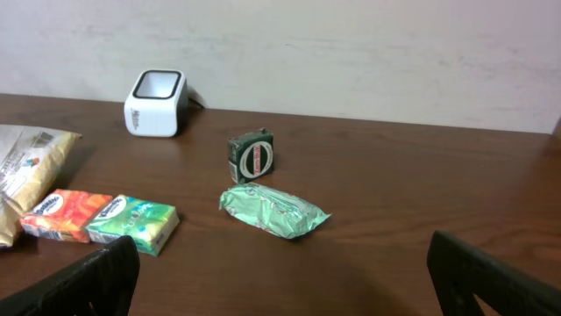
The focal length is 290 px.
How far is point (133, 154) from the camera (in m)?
0.443
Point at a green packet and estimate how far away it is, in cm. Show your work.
Pixel: (266, 207)
Endpoints: (224, 191), (314, 227)
Size in the image = √((314 - 224)² + (227 - 191)²) = 97 px
True size ≈ 11.0 cm
Depth = focal length × true size / size in the image = 290 × 11.0 / 97 = 32.9 cm
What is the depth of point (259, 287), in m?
0.261
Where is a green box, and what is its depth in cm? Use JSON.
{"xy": [250, 146], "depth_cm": 37.1}
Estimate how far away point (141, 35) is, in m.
0.535
